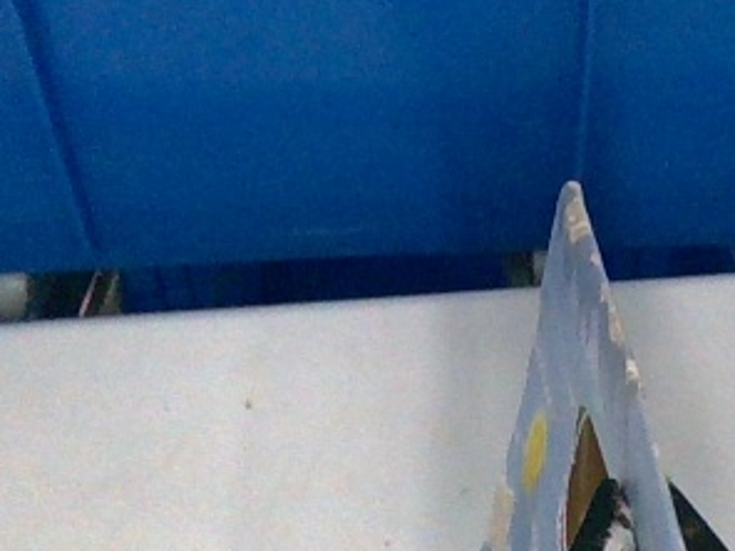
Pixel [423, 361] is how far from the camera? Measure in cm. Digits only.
30.6
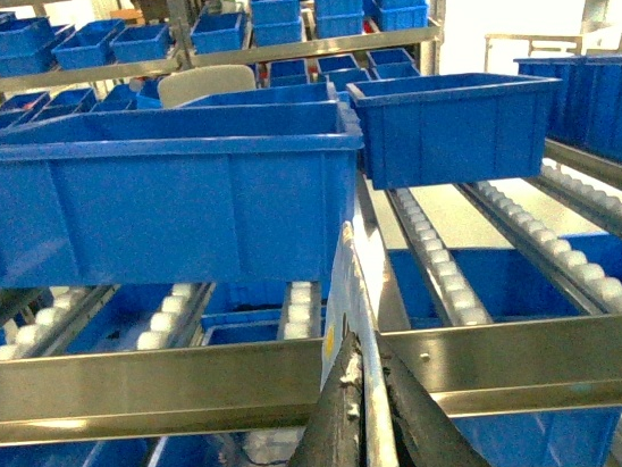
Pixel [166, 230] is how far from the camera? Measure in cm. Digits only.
52.2
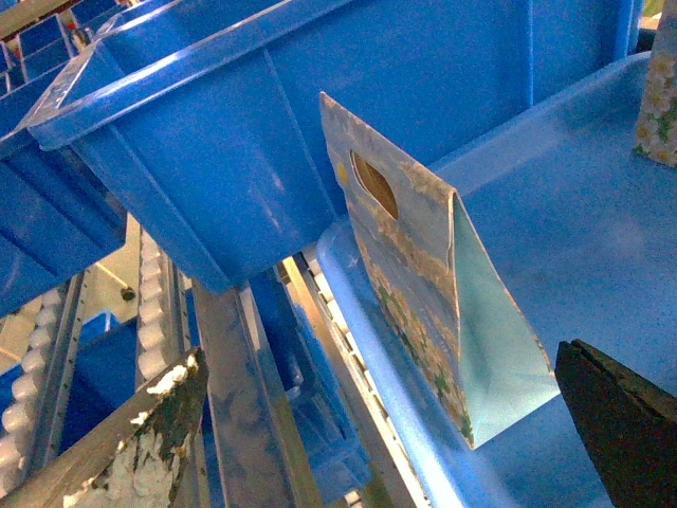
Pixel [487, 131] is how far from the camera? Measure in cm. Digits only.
35.7
